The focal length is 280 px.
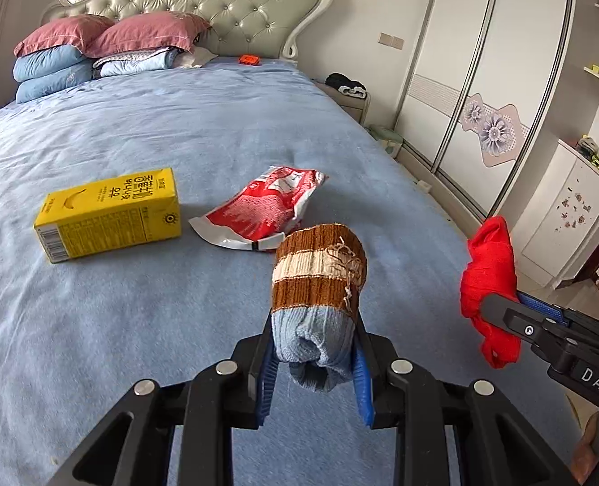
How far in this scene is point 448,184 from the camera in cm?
147.2

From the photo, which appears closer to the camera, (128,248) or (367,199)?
(128,248)

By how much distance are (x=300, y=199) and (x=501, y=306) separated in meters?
0.172

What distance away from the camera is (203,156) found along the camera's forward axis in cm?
32.0

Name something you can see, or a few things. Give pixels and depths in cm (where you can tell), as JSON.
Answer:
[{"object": "crumpled red wrapper", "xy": [262, 212], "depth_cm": 22.7}, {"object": "rolled striped sock", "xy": [317, 289], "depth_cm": 9.7}, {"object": "tufted headboard", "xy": [222, 2]}, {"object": "bed", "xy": [141, 127], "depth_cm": 38.5}, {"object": "yellow carton", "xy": [108, 214], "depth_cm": 15.9}]

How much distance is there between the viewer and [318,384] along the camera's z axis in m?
0.101

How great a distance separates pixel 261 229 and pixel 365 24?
2020 mm

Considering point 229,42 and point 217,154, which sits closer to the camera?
point 217,154

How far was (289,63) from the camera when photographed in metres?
1.382

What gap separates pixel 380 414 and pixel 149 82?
3.454 ft

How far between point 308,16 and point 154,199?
5.937 ft

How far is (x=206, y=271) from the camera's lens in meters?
0.184

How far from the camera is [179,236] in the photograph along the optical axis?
0.669 feet

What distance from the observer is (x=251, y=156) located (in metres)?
0.339

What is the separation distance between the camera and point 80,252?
0.529ft

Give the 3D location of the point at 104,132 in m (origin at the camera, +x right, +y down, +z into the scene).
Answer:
(-0.341, -0.191, 0.363)

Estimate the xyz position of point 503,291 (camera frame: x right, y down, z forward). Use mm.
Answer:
(127, 30, 136)

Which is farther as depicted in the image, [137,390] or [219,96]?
[219,96]
